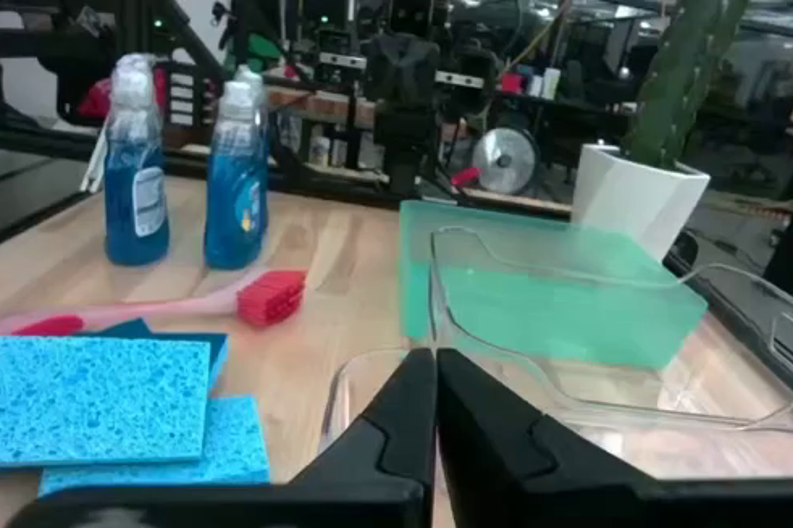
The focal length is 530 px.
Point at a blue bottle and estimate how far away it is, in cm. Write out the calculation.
Position in the image: (134, 180)
Edges: (137, 55), (137, 264)
Span in the image = 264 − 55 = 209 px
Actual span ≈ 17.6 cm
Depth = focal length × actual span ÷ span in the image = 530 × 17.6 ÷ 209 = 44.6 cm
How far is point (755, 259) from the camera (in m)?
3.433
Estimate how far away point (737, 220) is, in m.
3.939
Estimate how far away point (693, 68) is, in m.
0.546
